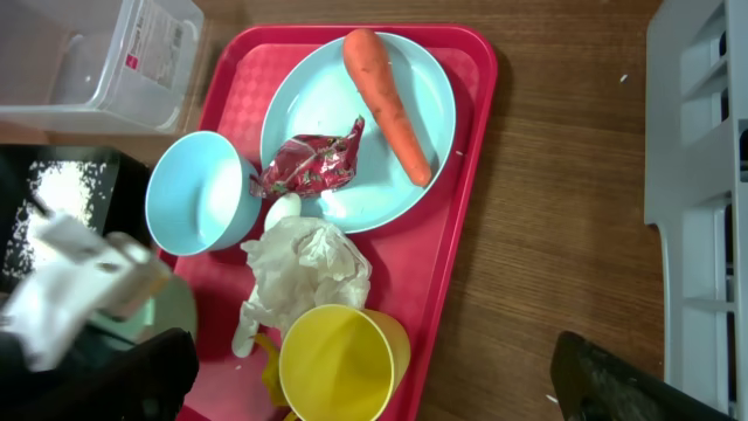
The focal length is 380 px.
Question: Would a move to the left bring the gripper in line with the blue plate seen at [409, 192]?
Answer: No

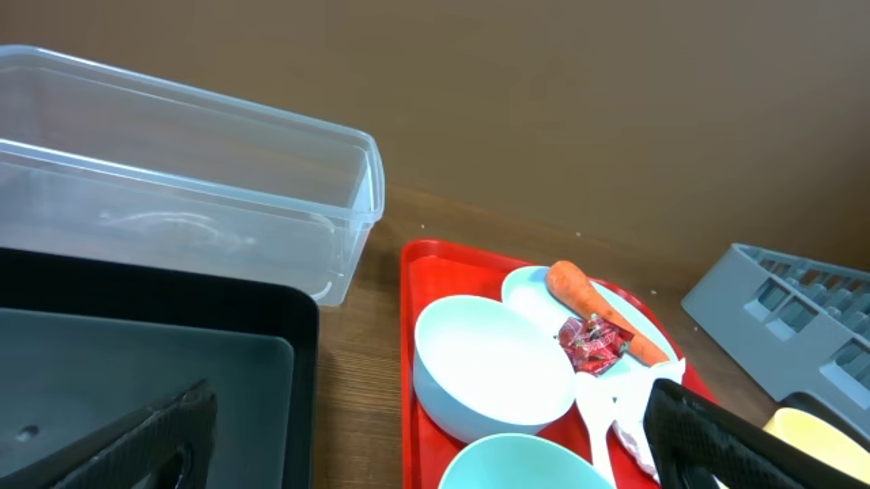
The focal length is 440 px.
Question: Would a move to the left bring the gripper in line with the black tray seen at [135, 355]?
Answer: Yes

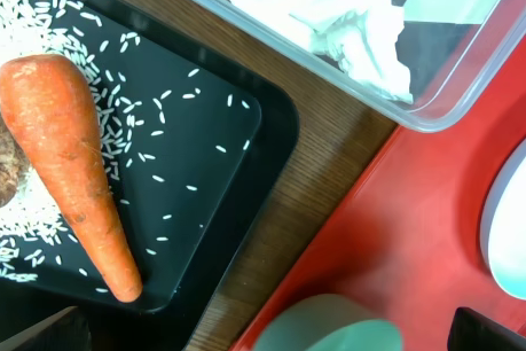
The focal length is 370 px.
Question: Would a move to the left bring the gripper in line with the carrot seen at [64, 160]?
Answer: Yes

